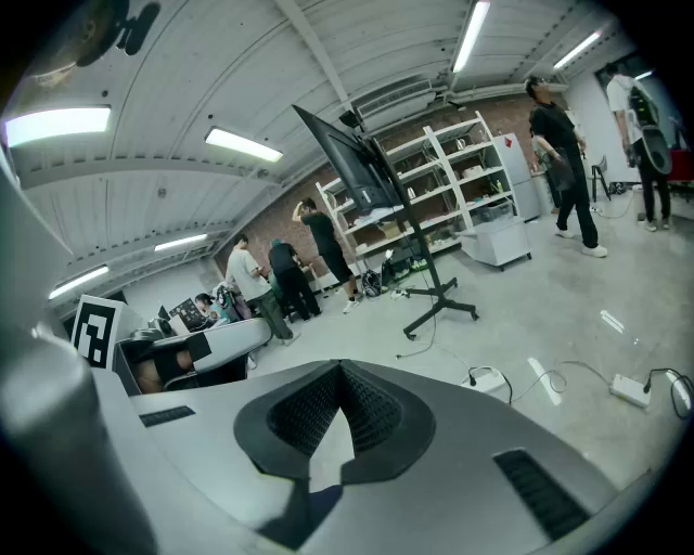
Q: At what distance from the camera does the shelves at (466, 180) appear? Use a full sentence.
A: Measured from the camera, the shelves at (466, 180) is 1.92 m away.
Q: From the camera's viewpoint, is the tilted screen at (349, 164) closer in than the surface at (337, 322)? Reply YES or NO.
A: YES
Q: closest to cam between the surface at (344, 157) and the surface at (437, 302)? Use a full sentence.
A: Comparing the surface at (344, 157) with the surface at (437, 302), the nearer to the camera is the surface at (344, 157).
Q: Range to the surface at (398, 333)? Use a full sentence.
A: Measured from the camera, the surface at (398, 333) is 1.36 m away.
Q: If you measured from the camera, would the surface at (342, 142) or the surface at (279, 358) be closer? Use a full sentence.
A: Out of the surface at (342, 142) and the surface at (279, 358), closest to the camera is the surface at (342, 142).
Q: distance from camera to the surface at (445, 294)? Use a full sentence.
A: The distance from the camera to the surface at (445, 294) is 1.52 m.
